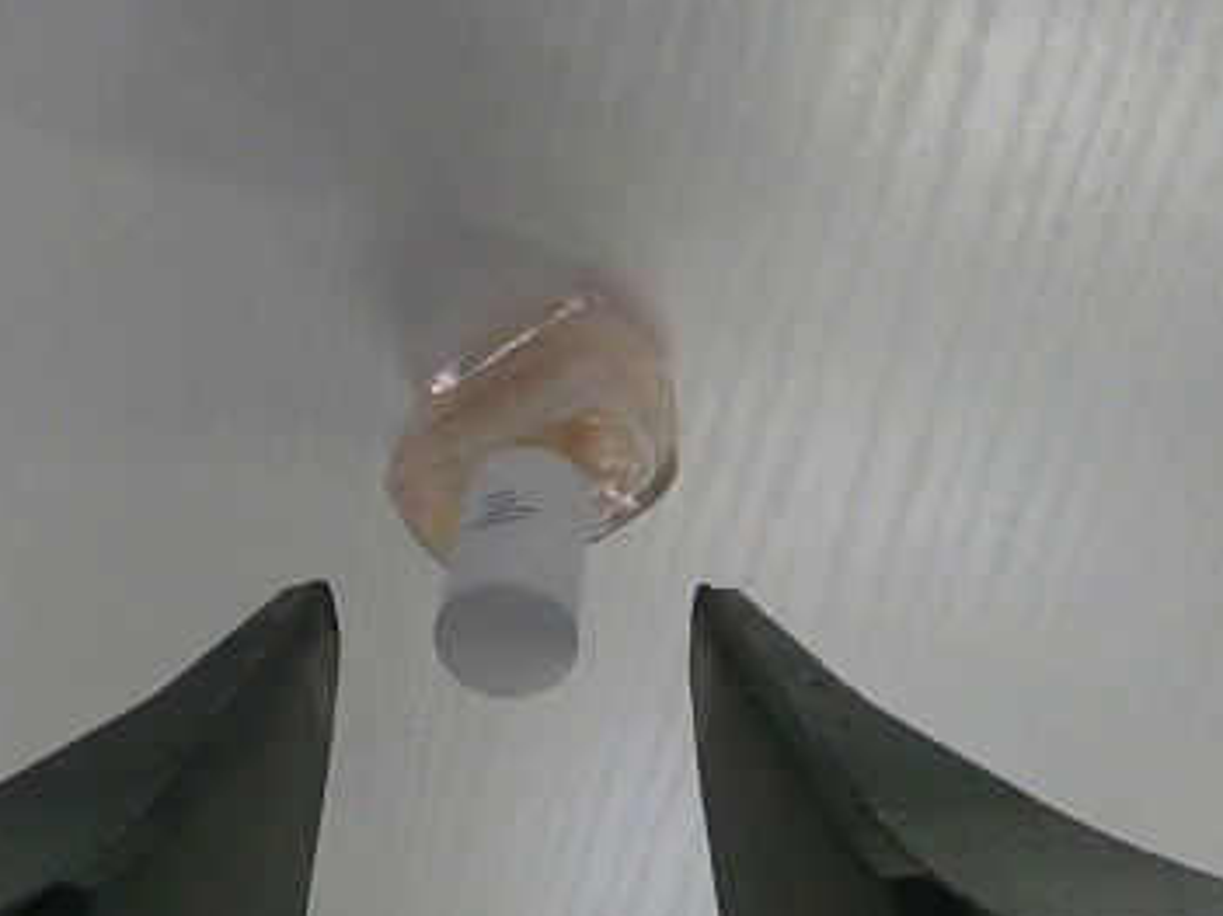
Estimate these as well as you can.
Query: Work out the camera-relative left/right, up/down and forward/back move that takes the white cap at pixel [527, 503] to the spot where the small bottle at pixel [541, 437] is.
Result: right by 2 millimeters, up by 8 millimeters and forward by 11 millimeters
Query: Is the white cap at pixel [527, 503] over 30 millimeters wide? Reply YES or NO.
Result: NO
